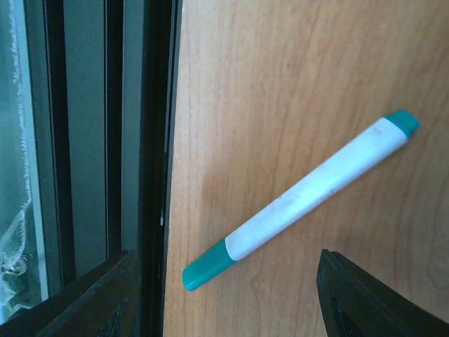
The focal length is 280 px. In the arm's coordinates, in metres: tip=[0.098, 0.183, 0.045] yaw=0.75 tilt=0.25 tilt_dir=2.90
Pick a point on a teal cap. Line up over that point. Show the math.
Teal cap: pixel (215, 260)
Where the gripper would land: (238, 222)
Offset right in the picture ~ -0.011 m
Offset up in the picture ~ -0.019 m
Picture right, in the arm's axes = (cos(yaw), sin(yaw)) = (cos(0.75), sin(0.75)) = (0.732, 0.682)
Picture up, in the arm's axes = (-sin(yaw), cos(yaw)) = (-0.682, 0.732)
Move = offset right * picture right + offset up * picture up = -0.011 * (0.732, 0.682) + (-0.019) * (-0.682, 0.732) = (0.005, -0.021) m
Goal = tip + move = (0.098, 0.183) + (0.005, -0.021) = (0.103, 0.162) m
Distance to move = sqrt(0.005**2 + (-0.021)**2) = 0.022 m
Lined up before the move (within 0.02 m)? 0.022 >= 0.02, so no
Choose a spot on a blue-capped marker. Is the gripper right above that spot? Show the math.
Blue-capped marker: pixel (391, 131)
Where the gripper would land: (238, 222)
Offset right in the picture ~ 0.059 m
Offset up in the picture ~ 0.044 m
Picture right, in the arm's axes = (cos(yaw), sin(yaw)) = (cos(0.75), sin(0.75)) = (0.732, 0.682)
Picture up, in the arm's axes = (-sin(yaw), cos(yaw)) = (-0.682, 0.732)
Move = offset right * picture right + offset up * picture up = 0.059 * (0.732, 0.682) + 0.044 * (-0.682, 0.732) = (0.013, 0.072) m
Goal = tip + move = (0.098, 0.183) + (0.013, 0.072) = (0.111, 0.255) m
Distance to move = sqrt(0.013**2 + 0.072**2) = 0.073 m
Lined up (within 0.02 m)? 0.073 >= 0.02, so no
